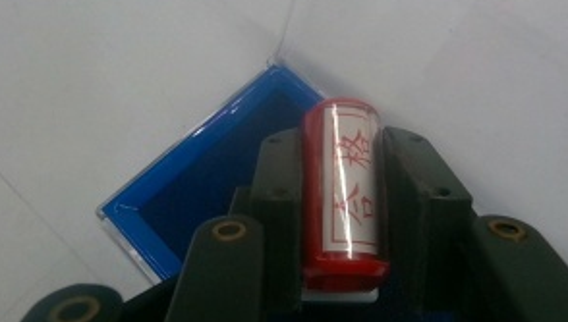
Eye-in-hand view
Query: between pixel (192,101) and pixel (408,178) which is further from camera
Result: pixel (192,101)
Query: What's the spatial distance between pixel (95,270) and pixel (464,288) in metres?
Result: 0.125 metres
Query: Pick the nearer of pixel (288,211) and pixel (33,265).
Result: pixel (288,211)
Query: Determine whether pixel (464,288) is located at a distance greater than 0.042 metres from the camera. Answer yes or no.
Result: yes
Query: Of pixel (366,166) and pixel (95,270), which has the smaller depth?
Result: pixel (366,166)
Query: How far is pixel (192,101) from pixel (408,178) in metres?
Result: 0.115 metres
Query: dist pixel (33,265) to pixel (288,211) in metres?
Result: 0.120 metres
